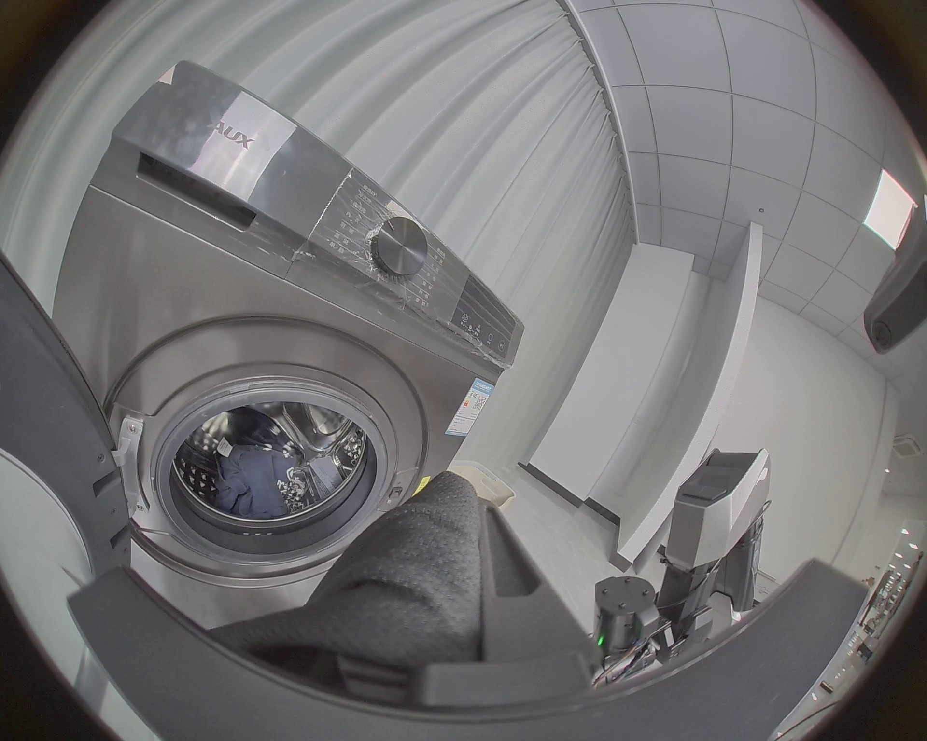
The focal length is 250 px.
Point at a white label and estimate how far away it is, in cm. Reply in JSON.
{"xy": [478, 394], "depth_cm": 43.6}
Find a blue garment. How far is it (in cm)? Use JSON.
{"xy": [252, 479], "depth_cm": 34.6}
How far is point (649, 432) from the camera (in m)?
2.088
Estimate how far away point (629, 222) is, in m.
2.125
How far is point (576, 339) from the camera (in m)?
2.079
